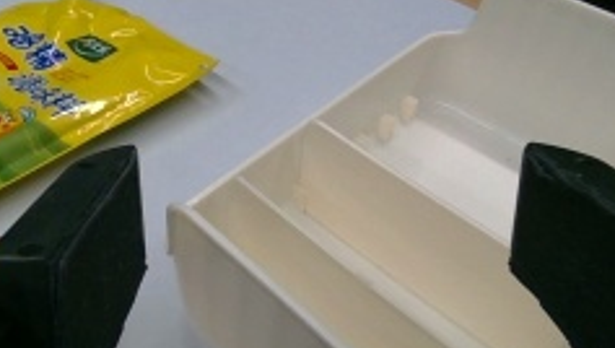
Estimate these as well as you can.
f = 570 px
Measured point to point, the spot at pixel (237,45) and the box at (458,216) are 22.0 cm apart.
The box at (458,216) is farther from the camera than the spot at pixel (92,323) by 14.5 cm.
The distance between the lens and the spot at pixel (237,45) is 38.1 cm.
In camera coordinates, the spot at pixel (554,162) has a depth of 9.1 cm.
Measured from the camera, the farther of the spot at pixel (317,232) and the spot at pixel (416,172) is the spot at pixel (416,172).
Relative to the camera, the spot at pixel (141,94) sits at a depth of 30.8 cm.
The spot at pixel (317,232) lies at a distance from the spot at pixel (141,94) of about 12.6 cm.
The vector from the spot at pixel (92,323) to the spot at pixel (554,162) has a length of 7.3 cm.
